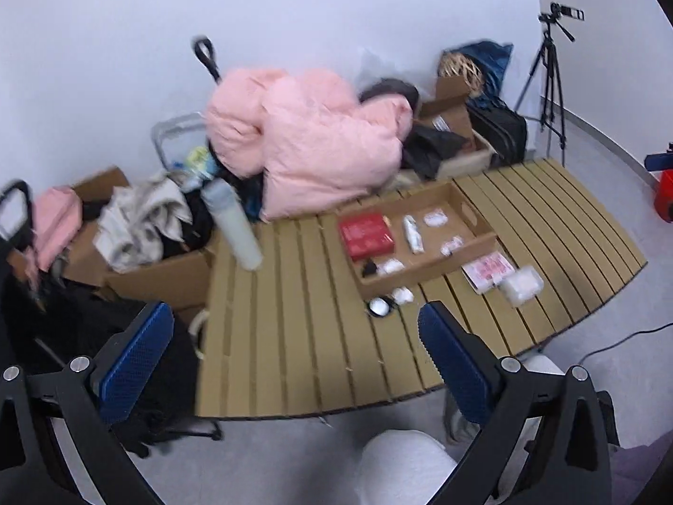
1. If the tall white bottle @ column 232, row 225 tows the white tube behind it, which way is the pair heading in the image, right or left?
left
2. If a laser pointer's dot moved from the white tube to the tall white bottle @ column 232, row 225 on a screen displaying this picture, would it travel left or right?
left
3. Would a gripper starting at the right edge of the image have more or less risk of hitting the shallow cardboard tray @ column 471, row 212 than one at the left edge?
more
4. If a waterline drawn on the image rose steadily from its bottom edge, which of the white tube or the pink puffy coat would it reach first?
the white tube
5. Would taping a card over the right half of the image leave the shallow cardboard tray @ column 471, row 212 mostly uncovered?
no
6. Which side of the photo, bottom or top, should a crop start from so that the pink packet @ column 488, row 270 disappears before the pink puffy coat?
bottom
